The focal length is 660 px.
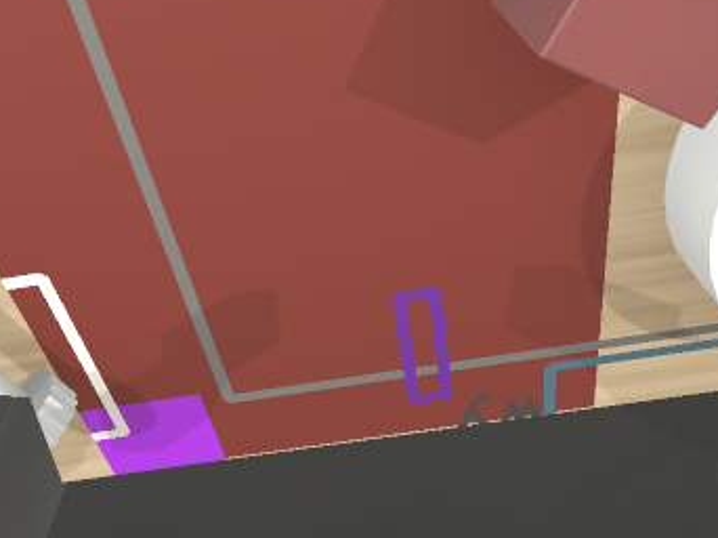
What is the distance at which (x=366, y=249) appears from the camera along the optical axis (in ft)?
0.61

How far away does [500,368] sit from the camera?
217 millimetres

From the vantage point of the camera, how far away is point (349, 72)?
15.3cm

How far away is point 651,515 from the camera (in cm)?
27.6

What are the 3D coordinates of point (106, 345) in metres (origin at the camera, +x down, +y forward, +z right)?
(0.024, 0.200, -0.078)

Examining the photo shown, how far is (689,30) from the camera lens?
115 mm

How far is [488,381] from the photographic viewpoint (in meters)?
0.22

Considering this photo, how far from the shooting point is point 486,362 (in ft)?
0.71

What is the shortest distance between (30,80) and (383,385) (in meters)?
0.14

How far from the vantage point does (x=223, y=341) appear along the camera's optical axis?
0.663 ft

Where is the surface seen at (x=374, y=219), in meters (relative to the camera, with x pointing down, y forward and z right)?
(-0.014, 0.179, 0.004)

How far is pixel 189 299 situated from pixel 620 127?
12.6 cm

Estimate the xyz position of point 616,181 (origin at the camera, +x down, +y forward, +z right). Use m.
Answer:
(-0.023, 0.177, 0.068)

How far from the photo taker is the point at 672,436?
246 mm
